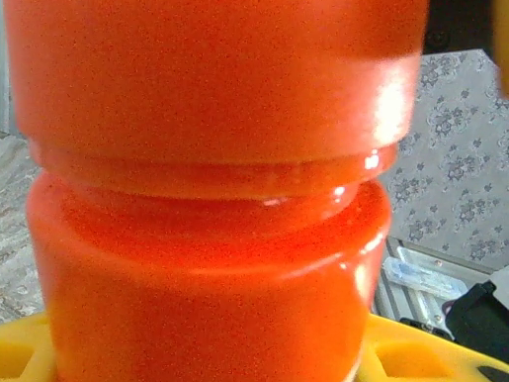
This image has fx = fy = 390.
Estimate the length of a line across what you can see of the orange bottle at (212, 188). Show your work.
True size ≈ 5.3 cm
Endpoints: (33, 188), (381, 188)
Apparent size = 381 - 33 = 348 px
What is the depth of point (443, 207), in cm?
66.3
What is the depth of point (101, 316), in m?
0.048
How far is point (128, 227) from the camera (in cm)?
4.9
